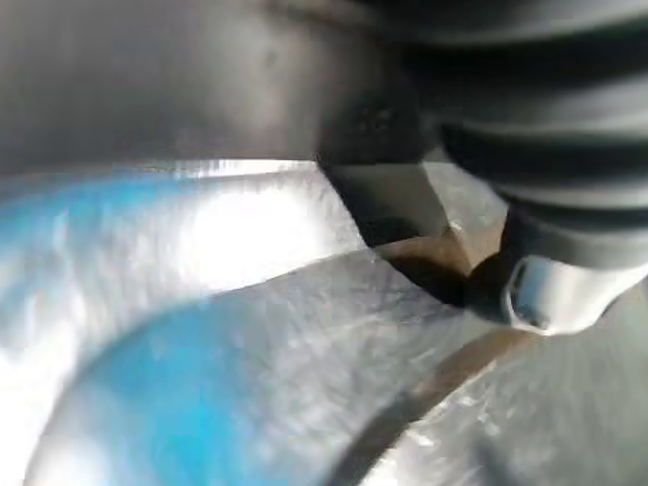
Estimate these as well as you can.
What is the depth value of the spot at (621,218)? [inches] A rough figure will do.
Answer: 3
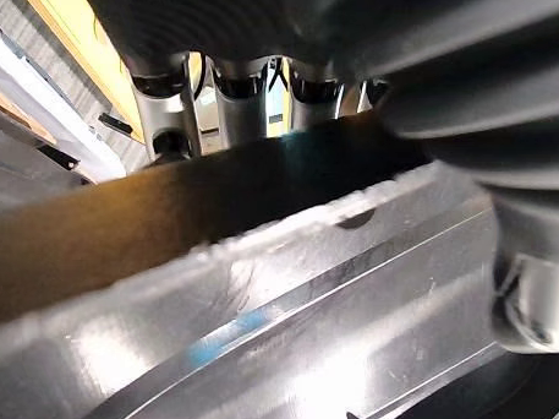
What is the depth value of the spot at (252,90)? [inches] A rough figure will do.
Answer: 4
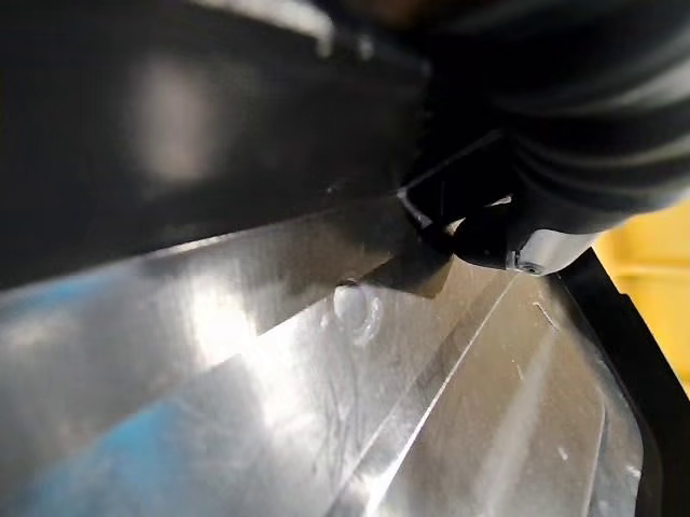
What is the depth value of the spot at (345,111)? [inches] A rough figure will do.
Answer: 3
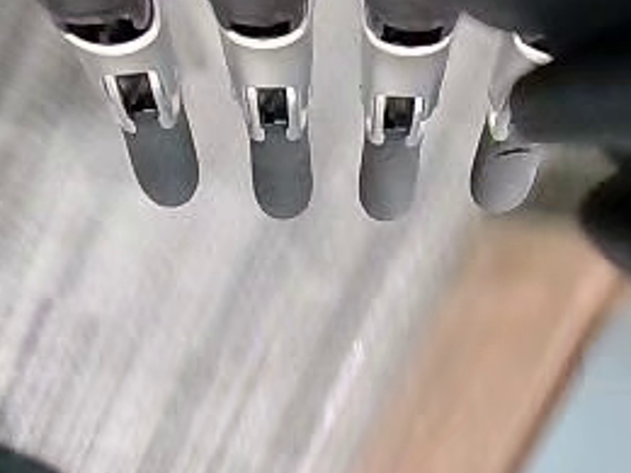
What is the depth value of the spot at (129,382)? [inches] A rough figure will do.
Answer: 25
